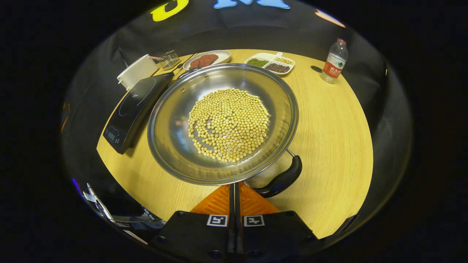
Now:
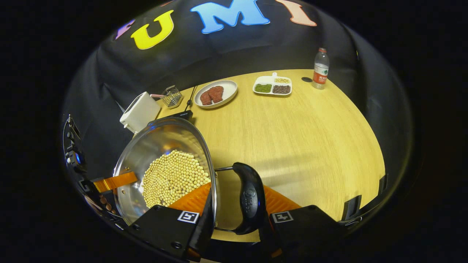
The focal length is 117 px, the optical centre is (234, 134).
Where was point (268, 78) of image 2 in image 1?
[270, 55]
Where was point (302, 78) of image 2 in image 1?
[311, 66]
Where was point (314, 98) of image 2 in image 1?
[314, 88]
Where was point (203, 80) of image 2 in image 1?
[204, 49]
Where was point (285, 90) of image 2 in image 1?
[282, 69]
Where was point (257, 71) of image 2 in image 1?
[262, 48]
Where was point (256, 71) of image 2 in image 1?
[261, 48]
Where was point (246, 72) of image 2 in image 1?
[252, 47]
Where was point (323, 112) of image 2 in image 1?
[316, 106]
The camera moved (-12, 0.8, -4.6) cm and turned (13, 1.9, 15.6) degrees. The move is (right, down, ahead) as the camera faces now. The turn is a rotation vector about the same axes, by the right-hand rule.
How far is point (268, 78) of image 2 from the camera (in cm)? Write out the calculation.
Match in image 1: (270, 55)
Lens distortion: too large to triangulate
Estimated depth ≈ 48.3 cm
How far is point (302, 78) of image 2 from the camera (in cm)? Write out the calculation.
Match in image 1: (311, 66)
Lens distortion: too large to triangulate
Estimated depth ≈ 45.9 cm
